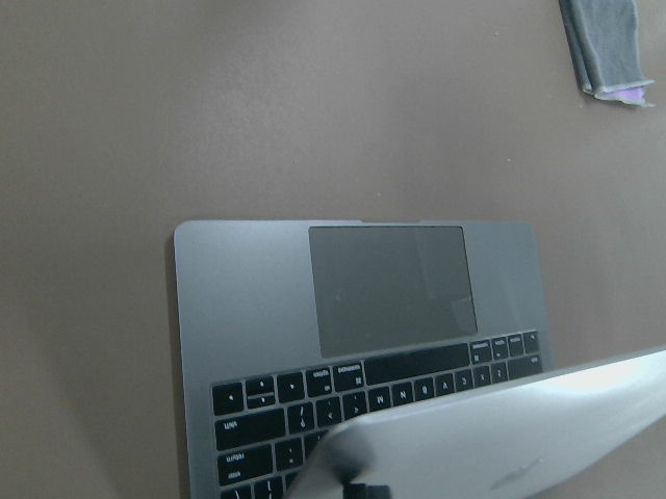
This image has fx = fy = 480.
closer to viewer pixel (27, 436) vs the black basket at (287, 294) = can't see any black basket
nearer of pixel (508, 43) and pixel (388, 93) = pixel (388, 93)
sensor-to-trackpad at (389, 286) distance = 33.8 cm
